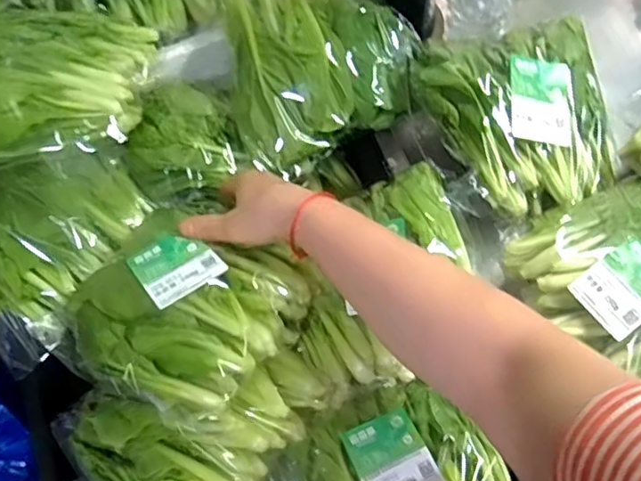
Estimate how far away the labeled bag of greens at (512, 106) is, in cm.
55.5
